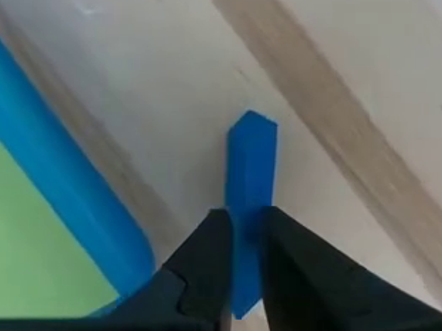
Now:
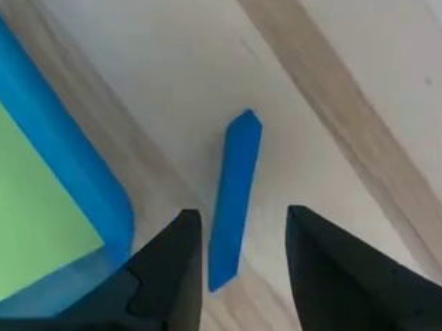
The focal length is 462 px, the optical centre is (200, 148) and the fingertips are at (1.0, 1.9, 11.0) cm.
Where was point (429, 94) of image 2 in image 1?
out of view
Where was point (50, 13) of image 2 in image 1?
[34, 44]
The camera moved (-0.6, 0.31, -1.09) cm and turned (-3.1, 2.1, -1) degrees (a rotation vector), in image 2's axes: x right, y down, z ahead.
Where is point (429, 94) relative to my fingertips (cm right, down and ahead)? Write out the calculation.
Match in image 1: out of view, so can't triangulate
Depth ≈ 13.2 cm
Right of the camera = (x − centre x) × depth ÷ focal length = (429 − 200) × 13.2 ÷ 462 = 6.5 cm
Down from the camera = (y − centre y) × depth ÷ focal length = (94 − 148) × 13.2 ÷ 462 = -1.5 cm
From the fingertips = (right, down, depth) − fingertips = (6.5, -1.5, 13.2) − (1.0, 1.9, 11.0) = (5.5, -3.4, 2.2) cm
Between the fingers? no
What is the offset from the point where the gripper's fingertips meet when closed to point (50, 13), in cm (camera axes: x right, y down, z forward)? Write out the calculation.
Match in image 1: (34, 44)
Lens distortion: small
With the camera's turn undone = (34, 44) rotated by (3.1, -2.1, 1) degrees = (14, 13)
Parallax in x = 14 − 50 = -36 px
Pixels from centre = 14 − 200 = -186 px
Depth = (focal length × move right − pixels from centre × move ahead) ÷ parallax = (462 × (-0.6) − (-186) × (-1.09)) ÷ (-36) = (-277.2 − 202.74) ÷ (-36) = -479.94 ÷ (-36) = 13.3 cm
Right of the camera = (x − centre x) × depth ÷ focal length = (50 − 200) × 13.3 ÷ 462 = -4.3 cm
Down from the camera = (y − centre y) × depth ÷ focal length = (13 − 148) × 13.3 ÷ 462 = -3.9 cm
From the fingertips = (right, down, depth) − fingertips = (-4.3, -3.9, 13.3) − (1.0, 1.9, 11.0) = (-5.3, -5.8, 2.3) cm
Between the fingers? no
